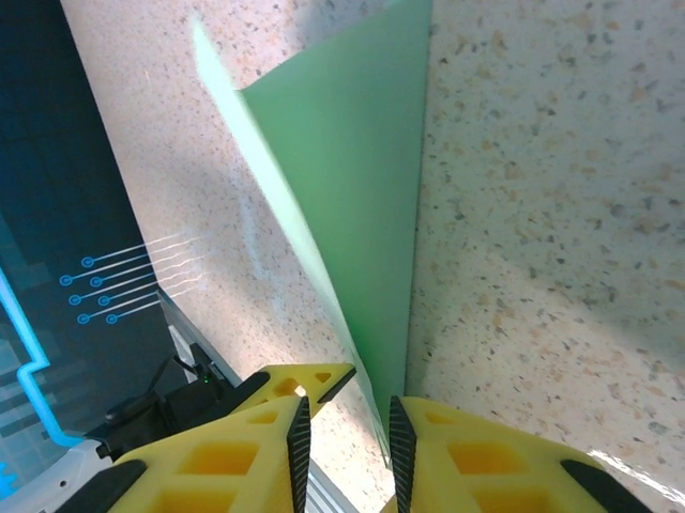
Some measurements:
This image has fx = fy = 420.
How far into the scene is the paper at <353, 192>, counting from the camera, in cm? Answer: 14.9 cm
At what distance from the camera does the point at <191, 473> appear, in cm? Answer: 6.1 cm
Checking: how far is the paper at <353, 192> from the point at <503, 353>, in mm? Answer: 72 mm
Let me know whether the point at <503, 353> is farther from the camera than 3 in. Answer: yes
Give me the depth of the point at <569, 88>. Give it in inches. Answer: 3.4 in
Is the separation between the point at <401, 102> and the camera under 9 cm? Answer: no
